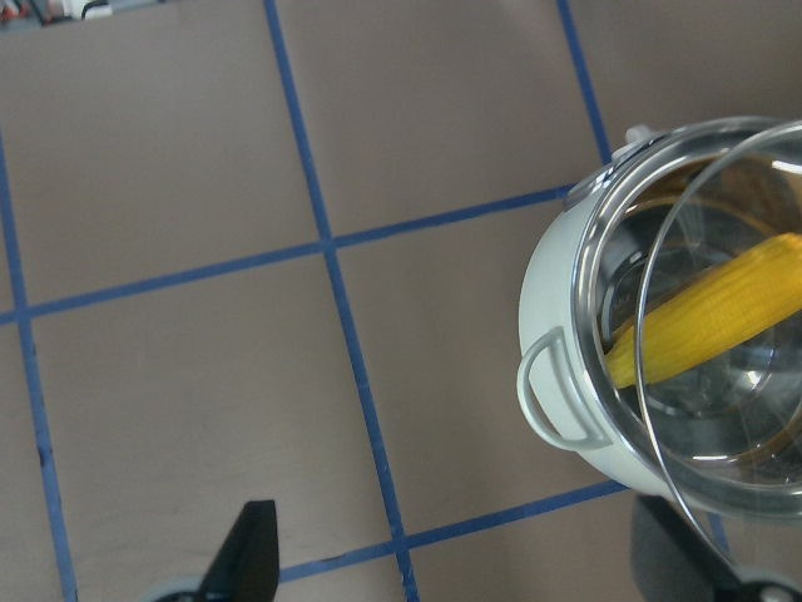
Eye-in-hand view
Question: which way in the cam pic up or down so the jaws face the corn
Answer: up

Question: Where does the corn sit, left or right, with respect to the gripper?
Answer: right

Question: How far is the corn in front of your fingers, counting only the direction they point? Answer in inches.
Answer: 8.8 inches

